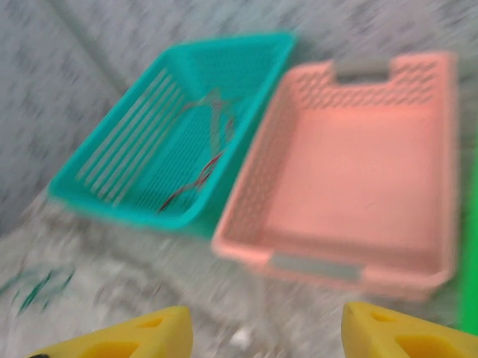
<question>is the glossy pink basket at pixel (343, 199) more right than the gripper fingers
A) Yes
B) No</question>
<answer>A</answer>
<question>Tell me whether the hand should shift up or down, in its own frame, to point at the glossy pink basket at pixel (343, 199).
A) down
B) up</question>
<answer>A</answer>
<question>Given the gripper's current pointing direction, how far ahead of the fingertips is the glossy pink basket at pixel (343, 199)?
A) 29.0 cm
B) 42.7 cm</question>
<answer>A</answer>
